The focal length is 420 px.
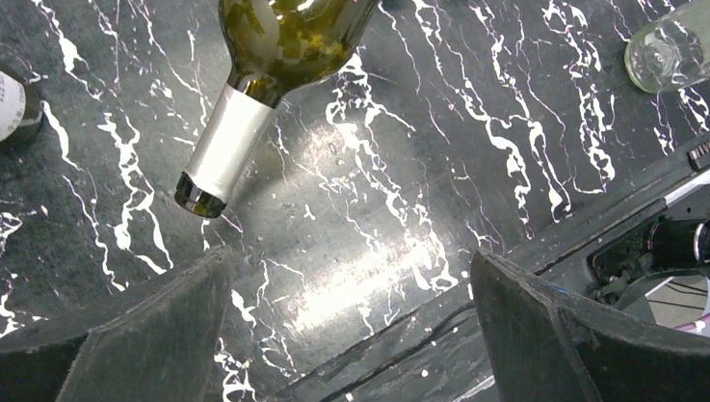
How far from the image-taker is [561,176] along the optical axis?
1.496 ft

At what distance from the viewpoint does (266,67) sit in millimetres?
204

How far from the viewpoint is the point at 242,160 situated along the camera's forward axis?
0.722 ft

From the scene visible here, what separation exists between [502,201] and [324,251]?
0.195 m

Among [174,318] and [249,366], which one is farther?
[249,366]

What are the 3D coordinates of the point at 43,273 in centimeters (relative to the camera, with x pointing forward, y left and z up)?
(33.7, 25.4, -5.9)

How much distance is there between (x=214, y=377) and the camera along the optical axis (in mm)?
361

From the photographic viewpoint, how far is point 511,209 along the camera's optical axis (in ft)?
1.440

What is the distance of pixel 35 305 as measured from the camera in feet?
1.095

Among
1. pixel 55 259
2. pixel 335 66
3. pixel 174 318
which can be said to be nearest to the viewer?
pixel 174 318

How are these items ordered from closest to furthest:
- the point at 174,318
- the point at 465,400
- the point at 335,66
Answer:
1. the point at 174,318
2. the point at 335,66
3. the point at 465,400

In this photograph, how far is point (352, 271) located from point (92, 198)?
23.4cm

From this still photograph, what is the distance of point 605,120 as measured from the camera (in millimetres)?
475

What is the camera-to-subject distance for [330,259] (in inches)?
15.43

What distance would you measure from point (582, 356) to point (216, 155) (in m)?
0.184

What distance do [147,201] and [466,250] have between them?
304mm

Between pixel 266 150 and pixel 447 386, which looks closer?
pixel 266 150

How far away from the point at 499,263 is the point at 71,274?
0.355 metres

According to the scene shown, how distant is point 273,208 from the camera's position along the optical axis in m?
0.383

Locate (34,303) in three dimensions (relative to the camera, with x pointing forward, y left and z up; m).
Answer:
(0.334, 0.260, -0.083)

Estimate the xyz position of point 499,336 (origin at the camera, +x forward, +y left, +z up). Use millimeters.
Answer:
(121, -43, -40)

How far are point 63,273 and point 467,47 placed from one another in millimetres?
434

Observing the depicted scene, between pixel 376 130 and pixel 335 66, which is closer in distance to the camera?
pixel 335 66
